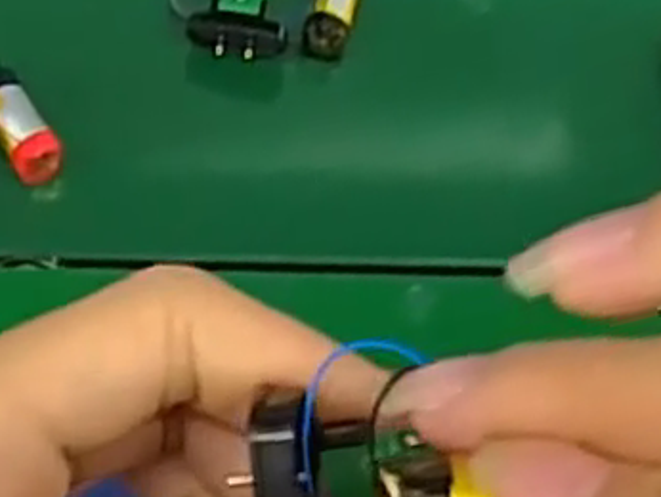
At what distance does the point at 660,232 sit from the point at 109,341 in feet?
0.223

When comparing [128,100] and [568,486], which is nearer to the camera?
[568,486]

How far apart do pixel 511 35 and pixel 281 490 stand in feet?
1.084

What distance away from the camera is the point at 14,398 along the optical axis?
0.157 m

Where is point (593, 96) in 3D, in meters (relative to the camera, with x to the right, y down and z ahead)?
(0.088, -0.051, 0.457)

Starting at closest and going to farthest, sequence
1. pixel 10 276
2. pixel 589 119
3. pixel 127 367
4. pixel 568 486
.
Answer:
pixel 568 486 → pixel 127 367 → pixel 10 276 → pixel 589 119

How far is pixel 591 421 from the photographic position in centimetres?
14.5

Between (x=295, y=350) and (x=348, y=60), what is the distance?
0.979 feet

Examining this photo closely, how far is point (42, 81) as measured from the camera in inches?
17.59

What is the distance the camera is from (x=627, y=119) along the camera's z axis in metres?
0.455

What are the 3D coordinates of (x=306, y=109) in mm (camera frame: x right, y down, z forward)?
(-8, -47, 457)

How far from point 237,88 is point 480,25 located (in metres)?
0.086

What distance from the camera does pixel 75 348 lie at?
0.164 meters

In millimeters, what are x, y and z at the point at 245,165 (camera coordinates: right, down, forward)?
(-29, -28, 447)

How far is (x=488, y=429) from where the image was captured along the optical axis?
0.499 ft

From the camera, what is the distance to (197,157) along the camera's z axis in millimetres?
445

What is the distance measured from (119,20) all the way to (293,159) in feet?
0.260

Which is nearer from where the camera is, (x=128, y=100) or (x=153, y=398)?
(x=153, y=398)

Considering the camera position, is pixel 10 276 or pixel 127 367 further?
pixel 10 276

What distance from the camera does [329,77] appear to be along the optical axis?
1.512ft

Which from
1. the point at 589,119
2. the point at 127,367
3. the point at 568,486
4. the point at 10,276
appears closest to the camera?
the point at 568,486

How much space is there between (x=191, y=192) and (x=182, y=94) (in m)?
0.036

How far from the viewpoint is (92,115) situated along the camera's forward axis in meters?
0.444
